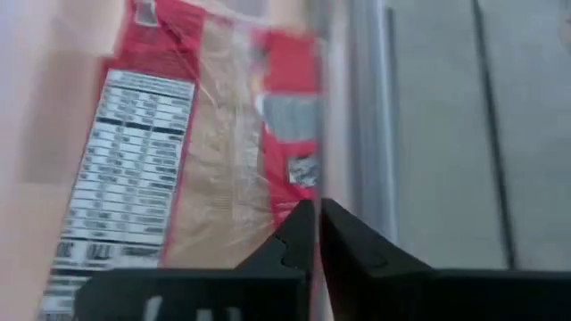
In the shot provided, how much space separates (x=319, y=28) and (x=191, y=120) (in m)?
0.174

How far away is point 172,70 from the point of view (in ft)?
0.857

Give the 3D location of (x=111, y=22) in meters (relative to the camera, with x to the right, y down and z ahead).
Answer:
(-0.158, -0.125, 0.257)

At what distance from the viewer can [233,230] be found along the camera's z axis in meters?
0.246

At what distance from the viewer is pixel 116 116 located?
24.0cm

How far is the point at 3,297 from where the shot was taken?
19.8cm

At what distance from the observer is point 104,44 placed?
251mm

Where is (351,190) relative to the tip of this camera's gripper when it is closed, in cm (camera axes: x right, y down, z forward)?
(5.2, 1.0, 17.4)

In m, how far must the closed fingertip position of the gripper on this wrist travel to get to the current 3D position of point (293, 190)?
0.159

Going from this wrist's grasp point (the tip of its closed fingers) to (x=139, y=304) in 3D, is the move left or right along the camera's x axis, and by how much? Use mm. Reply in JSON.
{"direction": "left", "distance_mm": 28}

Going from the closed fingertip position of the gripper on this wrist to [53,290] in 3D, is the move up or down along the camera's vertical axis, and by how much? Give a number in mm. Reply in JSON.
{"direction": "down", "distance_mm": 74}

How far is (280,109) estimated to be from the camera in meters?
0.282

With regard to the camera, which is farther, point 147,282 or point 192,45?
point 192,45

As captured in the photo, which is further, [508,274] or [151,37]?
[151,37]

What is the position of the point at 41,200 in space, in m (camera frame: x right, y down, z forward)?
(-0.185, 0.029, 0.214)

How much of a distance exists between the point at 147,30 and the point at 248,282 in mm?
293

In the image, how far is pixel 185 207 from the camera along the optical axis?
0.240 meters

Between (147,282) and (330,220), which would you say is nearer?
(147,282)

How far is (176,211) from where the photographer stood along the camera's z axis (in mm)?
237

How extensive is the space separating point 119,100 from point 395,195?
0.277m

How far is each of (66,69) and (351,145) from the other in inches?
10.35

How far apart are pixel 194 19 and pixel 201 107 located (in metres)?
0.092

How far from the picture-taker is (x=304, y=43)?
0.306 metres

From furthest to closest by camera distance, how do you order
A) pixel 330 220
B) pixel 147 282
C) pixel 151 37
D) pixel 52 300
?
pixel 151 37 > pixel 52 300 > pixel 330 220 > pixel 147 282

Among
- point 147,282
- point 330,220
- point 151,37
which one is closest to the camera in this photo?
point 147,282

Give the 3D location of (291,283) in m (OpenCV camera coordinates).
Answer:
(0.000, 0.015, 0.034)

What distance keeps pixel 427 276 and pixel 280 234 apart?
42 millimetres
